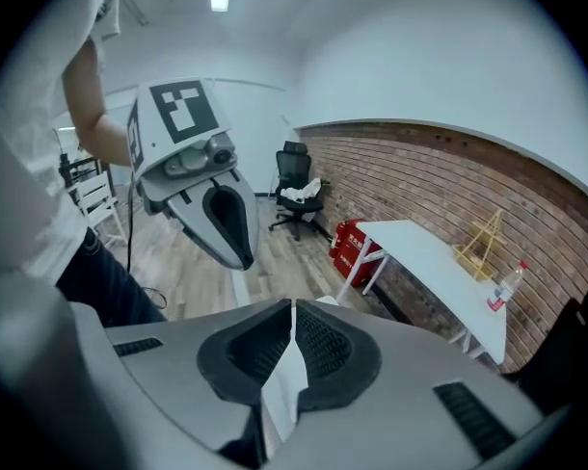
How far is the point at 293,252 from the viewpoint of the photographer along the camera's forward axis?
5.282 ft

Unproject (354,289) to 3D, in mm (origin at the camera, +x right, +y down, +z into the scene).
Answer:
(563, 511, 1273)

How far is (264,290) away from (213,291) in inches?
16.43

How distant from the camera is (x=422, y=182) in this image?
786mm

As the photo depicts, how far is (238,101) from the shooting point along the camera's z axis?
1.864 metres

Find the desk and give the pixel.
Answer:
[435, 266]

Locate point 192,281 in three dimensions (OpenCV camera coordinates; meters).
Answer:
(-0.869, 0.404, 1.076)

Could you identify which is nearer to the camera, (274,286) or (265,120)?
(274,286)

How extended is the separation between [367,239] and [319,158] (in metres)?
1.590

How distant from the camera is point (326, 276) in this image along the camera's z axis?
1.370 meters

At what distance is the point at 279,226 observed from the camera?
2.043 meters

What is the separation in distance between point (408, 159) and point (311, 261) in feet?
4.138

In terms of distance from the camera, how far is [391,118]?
2.557ft

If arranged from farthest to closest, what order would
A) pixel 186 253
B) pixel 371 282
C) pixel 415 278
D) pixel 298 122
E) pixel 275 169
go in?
pixel 275 169, pixel 298 122, pixel 186 253, pixel 371 282, pixel 415 278

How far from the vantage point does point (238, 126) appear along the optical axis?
2090 mm

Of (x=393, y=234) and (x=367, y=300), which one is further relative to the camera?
(x=367, y=300)

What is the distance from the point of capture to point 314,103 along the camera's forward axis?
1.550m

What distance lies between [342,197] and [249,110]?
7.228ft
